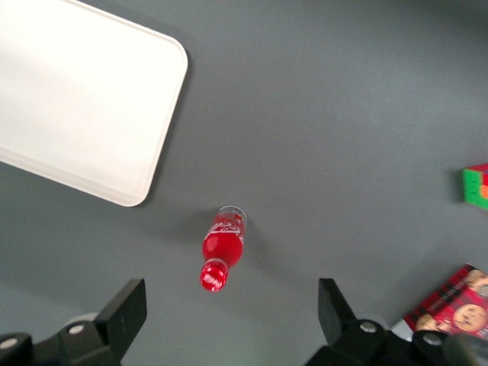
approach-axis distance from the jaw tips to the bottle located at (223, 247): 196 mm
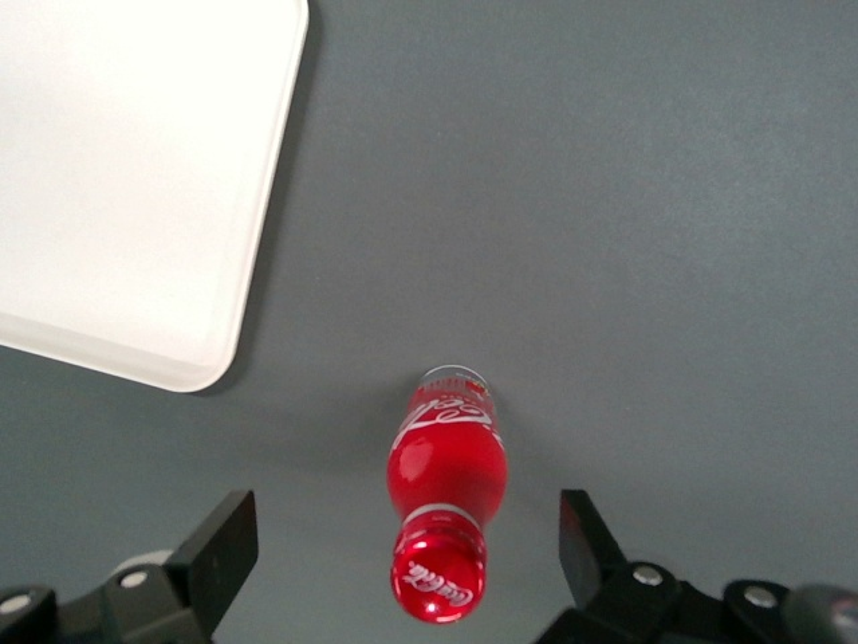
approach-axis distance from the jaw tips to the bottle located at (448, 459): 47 mm
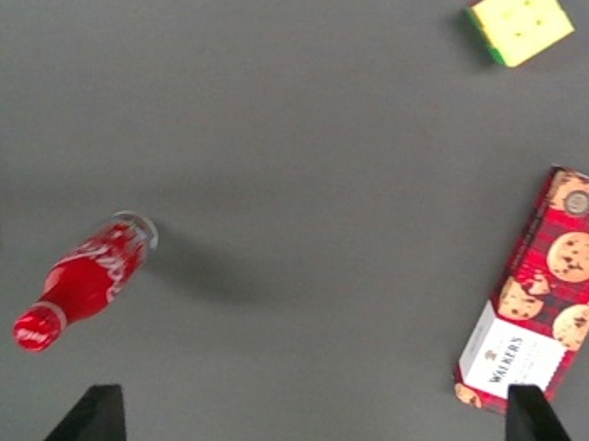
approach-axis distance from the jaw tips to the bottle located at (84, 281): 336 mm
